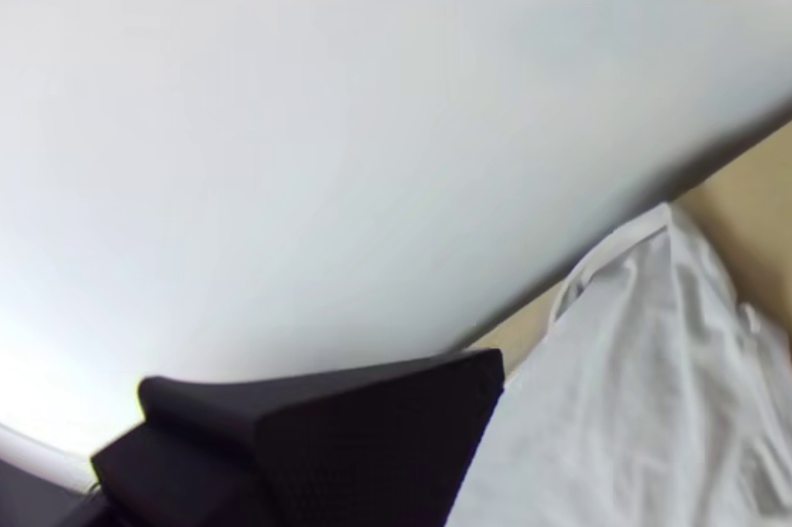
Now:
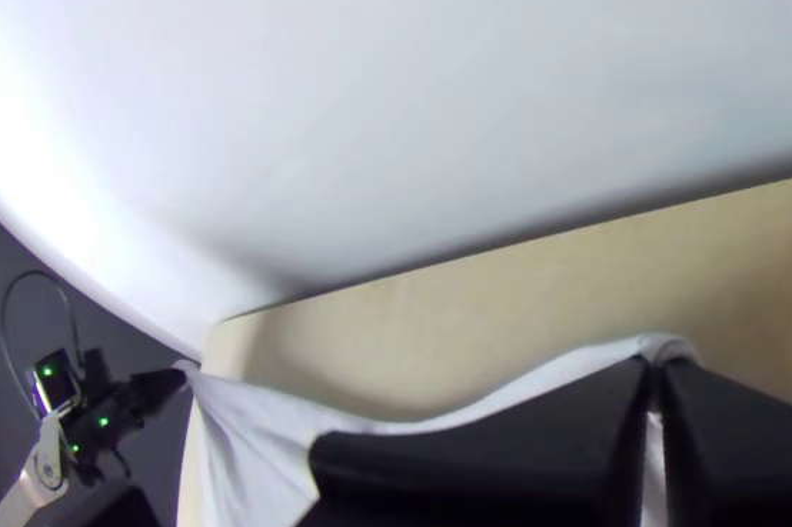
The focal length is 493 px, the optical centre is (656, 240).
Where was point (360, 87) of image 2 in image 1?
[429, 240]
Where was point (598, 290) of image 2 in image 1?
[603, 294]
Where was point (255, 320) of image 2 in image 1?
hidden
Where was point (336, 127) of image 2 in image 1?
[414, 267]
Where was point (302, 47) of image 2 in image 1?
[387, 231]
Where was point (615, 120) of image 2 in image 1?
[575, 204]
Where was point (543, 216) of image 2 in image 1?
[551, 268]
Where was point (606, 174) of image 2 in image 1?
[579, 232]
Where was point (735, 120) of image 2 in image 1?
[636, 179]
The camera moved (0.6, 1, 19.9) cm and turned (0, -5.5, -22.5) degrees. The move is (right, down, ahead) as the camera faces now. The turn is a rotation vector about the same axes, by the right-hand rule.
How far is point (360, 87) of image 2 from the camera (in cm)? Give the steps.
In image 1: (429, 240)
Lens distortion: too large to triangulate
Depth by eye ≈ 20.7 cm
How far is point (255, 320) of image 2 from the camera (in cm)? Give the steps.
In image 1: hidden, so can't triangulate
Depth by eye ≈ 42.9 cm
